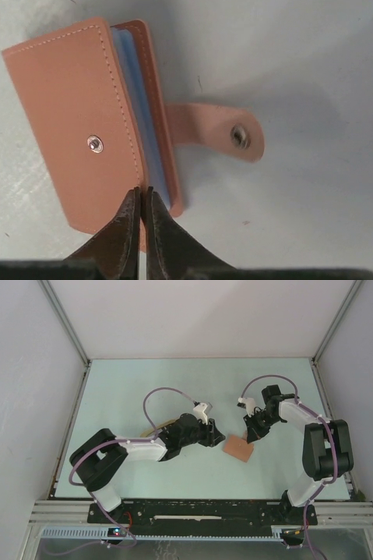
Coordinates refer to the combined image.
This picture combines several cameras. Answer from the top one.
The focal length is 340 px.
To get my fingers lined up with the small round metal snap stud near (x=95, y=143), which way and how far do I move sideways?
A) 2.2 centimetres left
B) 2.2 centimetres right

A

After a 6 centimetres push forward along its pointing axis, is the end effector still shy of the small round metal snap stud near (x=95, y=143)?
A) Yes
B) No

B

